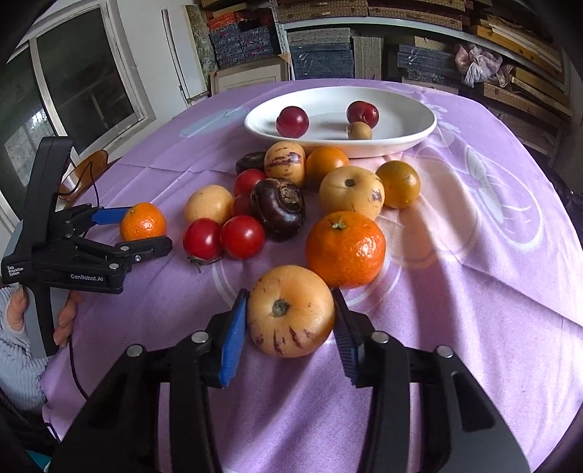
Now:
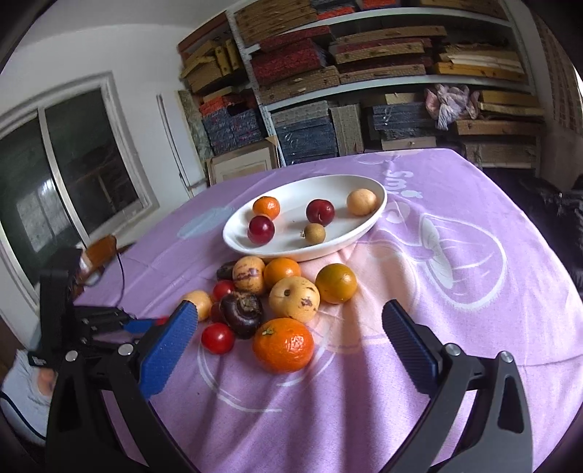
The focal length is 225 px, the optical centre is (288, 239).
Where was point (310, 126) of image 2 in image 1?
[328, 49]
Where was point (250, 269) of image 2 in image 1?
[291, 154]
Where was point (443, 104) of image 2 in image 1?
[474, 63]
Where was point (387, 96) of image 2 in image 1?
[416, 39]
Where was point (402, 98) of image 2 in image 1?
[432, 45]
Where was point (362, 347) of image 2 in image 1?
[436, 260]
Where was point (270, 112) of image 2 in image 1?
[287, 30]
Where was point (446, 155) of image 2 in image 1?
[476, 106]
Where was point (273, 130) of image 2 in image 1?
[287, 48]
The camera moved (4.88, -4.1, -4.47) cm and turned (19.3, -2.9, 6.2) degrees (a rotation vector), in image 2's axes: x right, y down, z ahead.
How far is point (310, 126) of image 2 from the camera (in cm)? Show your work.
Match in image 1: (328, 49)
Lens distortion: too large to triangulate
Depth by eye ≈ 132.9 cm
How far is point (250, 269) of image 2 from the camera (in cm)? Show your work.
Match in image 1: (291, 154)
Lens distortion: small
With the camera's turn undone = (291, 154) rotated by (-19.3, 2.9, -6.2) degrees = (297, 233)
Disparity in x = 297 - 250 = 47 px
Pixels from centre = 297 - 288 = 9 px
Depth = (focal length × move right - pixels from centre × move ahead) / disparity = (225 × 4.88 - 9 × (-4.47)) / 47 = (1098 - (-40.23)) / 47 = 1138.23 / 47 = 24.2 cm
